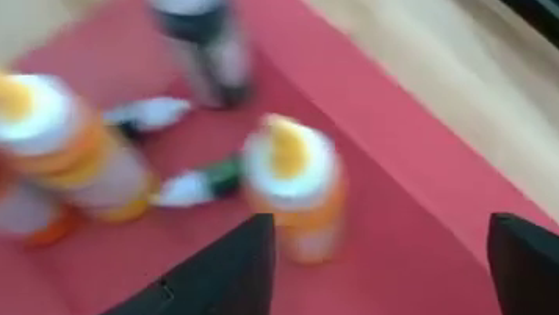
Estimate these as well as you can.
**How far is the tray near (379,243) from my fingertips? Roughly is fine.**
About 0.15 metres.

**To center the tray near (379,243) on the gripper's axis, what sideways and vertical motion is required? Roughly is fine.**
0.01 metres to the right / 0.08 metres down.

